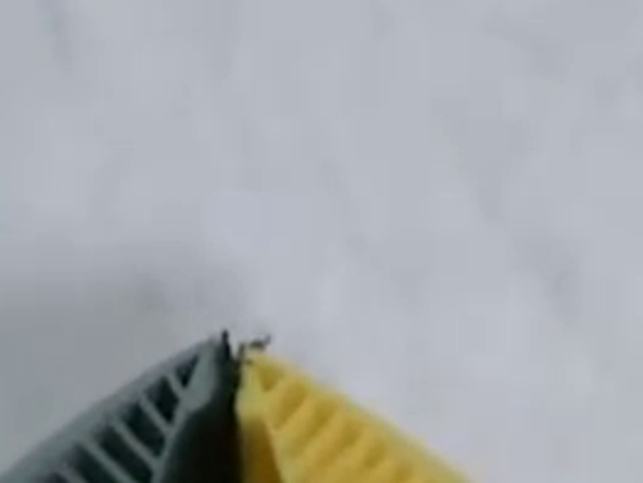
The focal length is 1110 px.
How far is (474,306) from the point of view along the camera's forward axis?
139 millimetres

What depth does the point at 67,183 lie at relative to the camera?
141 millimetres

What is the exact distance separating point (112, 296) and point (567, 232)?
58mm

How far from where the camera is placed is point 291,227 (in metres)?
0.14

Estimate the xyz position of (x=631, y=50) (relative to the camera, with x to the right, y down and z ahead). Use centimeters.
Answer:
(3.9, -2.4, 14.1)

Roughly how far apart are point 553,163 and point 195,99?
4.6 centimetres

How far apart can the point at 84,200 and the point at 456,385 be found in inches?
2.05

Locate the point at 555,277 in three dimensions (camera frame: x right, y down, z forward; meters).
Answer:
(0.029, 0.004, 0.139)

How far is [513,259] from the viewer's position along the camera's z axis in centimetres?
13.9

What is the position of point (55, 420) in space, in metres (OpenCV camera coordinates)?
(-0.033, 0.022, 0.139)

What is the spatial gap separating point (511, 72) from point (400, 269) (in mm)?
29

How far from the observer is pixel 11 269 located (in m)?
0.14

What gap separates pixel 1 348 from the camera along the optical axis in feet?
0.46

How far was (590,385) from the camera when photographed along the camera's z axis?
13.8 cm

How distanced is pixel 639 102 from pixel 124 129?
0.07 meters

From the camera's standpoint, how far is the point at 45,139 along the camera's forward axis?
0.14 metres

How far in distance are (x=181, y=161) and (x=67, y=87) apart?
0.69 inches

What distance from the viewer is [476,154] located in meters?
0.14
